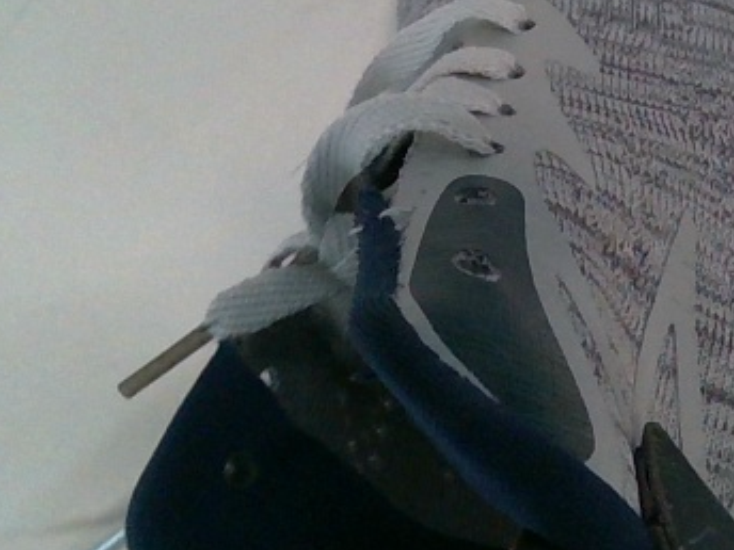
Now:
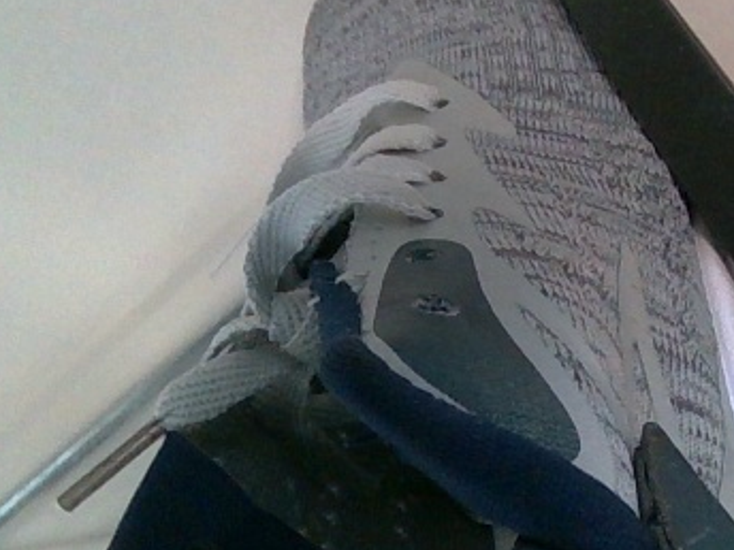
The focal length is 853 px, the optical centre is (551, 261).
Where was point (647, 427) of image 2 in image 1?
on the gripper
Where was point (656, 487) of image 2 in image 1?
on the gripper
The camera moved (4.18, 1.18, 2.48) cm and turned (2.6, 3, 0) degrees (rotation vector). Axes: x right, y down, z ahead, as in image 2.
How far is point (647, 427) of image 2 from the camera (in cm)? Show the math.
Match in image 1: it moves with the camera, so can't triangulate
Depth by eye ~ 9.3 cm
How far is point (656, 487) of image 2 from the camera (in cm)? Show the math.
Match in image 1: it moves with the camera, so can't triangulate
Depth by eye ~ 8.3 cm
